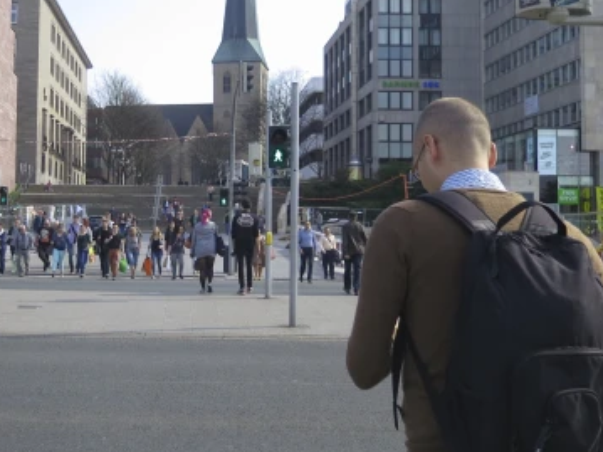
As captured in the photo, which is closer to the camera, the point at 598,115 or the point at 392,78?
the point at 598,115

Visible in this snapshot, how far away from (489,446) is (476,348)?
0.67 feet

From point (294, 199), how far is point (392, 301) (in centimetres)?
1434

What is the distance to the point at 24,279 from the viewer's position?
25.4 meters

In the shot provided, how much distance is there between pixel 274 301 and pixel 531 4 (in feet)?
49.6

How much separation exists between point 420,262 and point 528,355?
301 millimetres

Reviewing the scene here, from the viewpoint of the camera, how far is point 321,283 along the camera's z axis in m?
27.1

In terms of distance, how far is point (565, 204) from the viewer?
5596cm

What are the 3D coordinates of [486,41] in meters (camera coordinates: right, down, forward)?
(13.53, -13.71, 74.54)

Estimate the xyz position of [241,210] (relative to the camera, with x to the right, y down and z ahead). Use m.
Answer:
(-1.41, -0.35, 22.70)

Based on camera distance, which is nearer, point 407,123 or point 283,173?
point 283,173

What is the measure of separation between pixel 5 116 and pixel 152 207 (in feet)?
42.6

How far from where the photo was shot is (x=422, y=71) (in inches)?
3014

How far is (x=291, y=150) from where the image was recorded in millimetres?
16347

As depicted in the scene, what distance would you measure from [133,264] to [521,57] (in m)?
43.0

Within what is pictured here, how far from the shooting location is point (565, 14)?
3.85 metres

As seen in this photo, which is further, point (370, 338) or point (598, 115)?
point (598, 115)

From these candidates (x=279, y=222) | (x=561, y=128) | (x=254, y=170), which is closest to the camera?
(x=254, y=170)

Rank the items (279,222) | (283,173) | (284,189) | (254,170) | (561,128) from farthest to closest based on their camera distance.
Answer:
(284,189) → (561,128) → (279,222) → (254,170) → (283,173)

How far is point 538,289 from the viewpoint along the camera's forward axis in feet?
6.82

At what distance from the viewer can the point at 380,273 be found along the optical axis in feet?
7.29

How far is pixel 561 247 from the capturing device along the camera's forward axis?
219 centimetres

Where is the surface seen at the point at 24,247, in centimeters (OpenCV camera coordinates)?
(-793, 63, 2742)
